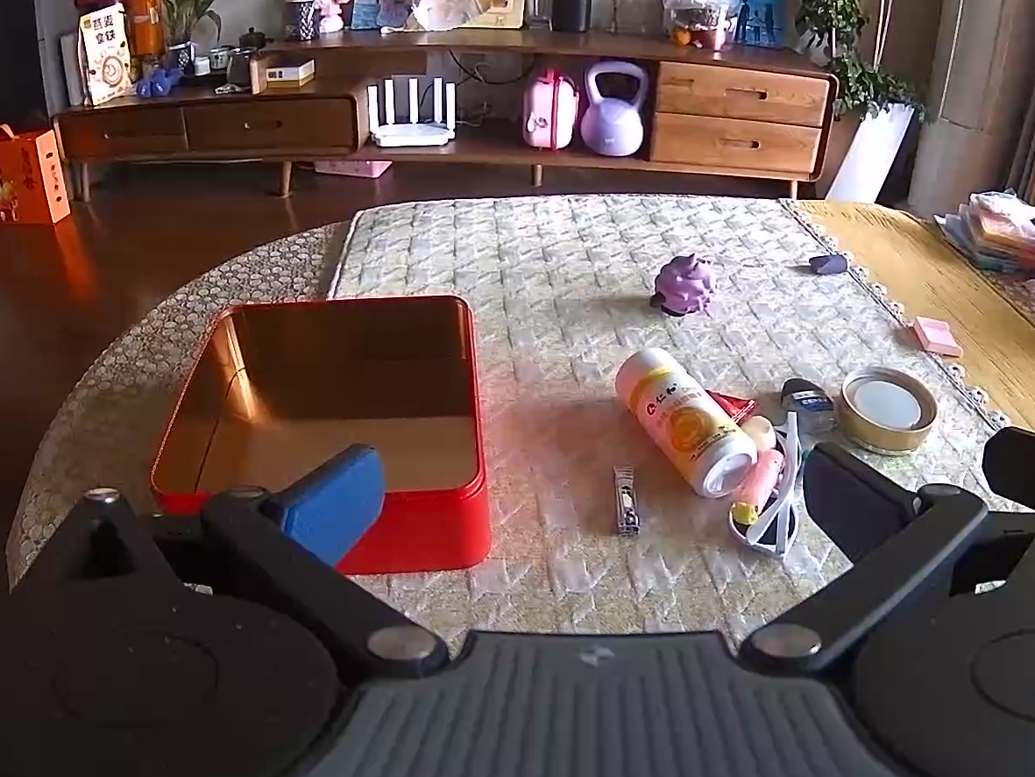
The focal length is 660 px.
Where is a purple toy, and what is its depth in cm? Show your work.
Position in the image: (683, 285)
Opposite edges: (681, 254), (681, 317)
Span in pixels = 317 − 254 = 63 px
Real span ≈ 5.3 cm
Distance = focal length × real span ÷ span in pixels = 660 × 5.3 ÷ 63 = 55.5 cm
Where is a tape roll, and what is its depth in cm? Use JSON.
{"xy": [889, 408], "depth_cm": 44.2}
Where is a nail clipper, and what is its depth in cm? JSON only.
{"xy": [625, 500], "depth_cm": 37.8}
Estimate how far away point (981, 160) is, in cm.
175.4
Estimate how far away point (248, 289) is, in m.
0.560
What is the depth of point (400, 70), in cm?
182.3
